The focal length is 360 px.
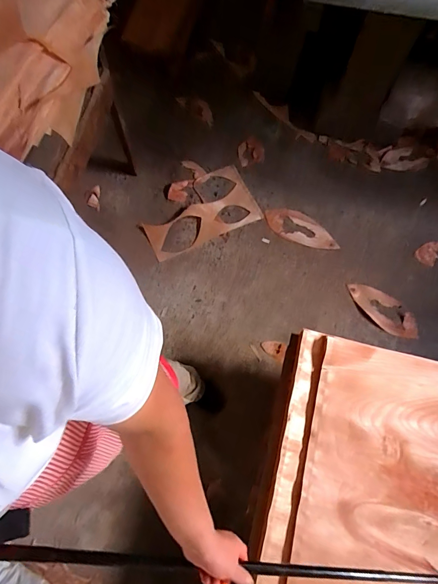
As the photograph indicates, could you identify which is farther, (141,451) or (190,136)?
(190,136)

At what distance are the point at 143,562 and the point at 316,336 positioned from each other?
0.74 meters

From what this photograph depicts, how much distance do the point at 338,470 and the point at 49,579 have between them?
95.8 cm

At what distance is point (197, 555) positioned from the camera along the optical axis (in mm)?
460

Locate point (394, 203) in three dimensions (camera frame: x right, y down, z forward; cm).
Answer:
(77.8, -39.1, 157.4)

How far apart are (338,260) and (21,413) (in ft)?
4.83

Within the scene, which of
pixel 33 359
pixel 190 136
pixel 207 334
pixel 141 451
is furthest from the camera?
pixel 190 136

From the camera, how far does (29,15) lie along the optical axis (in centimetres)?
90.3

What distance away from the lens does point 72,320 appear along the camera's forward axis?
19.1 centimetres

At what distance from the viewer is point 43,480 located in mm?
456

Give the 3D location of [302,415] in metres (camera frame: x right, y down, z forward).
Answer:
(0.240, 0.358, 1.026)

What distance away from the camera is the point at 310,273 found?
1.51 m

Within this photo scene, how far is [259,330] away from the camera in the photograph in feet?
5.12

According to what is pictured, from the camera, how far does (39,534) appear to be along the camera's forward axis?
1139 millimetres

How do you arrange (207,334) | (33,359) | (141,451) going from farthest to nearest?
(207,334) > (141,451) > (33,359)

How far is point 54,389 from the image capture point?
20.1 centimetres

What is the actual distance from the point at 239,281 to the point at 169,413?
113.8 centimetres

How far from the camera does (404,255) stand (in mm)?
1504

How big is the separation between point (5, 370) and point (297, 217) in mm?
1530

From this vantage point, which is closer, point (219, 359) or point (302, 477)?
point (302, 477)

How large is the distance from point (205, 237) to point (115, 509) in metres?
1.06

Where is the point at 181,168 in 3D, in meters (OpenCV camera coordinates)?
(-0.181, -0.589, 1.689)

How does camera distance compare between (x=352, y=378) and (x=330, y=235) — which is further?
(x=330, y=235)
